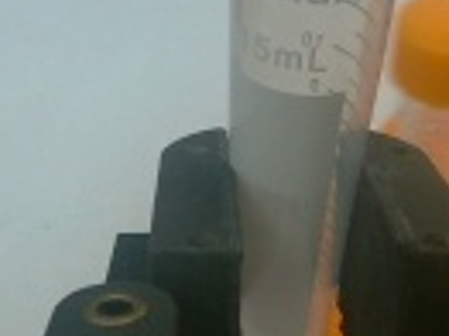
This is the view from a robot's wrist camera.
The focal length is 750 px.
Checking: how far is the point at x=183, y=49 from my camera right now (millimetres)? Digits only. 373
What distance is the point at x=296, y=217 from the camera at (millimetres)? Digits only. 86
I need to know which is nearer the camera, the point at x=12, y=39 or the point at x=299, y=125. point at x=299, y=125
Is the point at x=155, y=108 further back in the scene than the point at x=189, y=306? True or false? True
